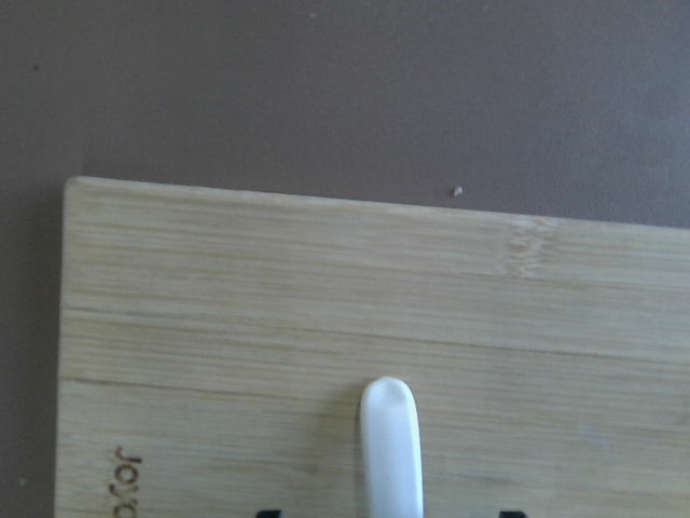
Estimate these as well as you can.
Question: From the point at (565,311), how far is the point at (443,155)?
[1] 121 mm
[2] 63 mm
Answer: 2

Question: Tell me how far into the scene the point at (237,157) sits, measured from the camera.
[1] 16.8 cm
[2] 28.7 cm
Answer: 1

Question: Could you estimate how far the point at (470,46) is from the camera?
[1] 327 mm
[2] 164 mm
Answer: 2

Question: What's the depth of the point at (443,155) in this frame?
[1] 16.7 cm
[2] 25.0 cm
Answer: 1

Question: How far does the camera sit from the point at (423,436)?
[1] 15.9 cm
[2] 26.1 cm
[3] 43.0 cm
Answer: 1

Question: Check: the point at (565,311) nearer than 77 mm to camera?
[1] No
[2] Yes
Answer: 1

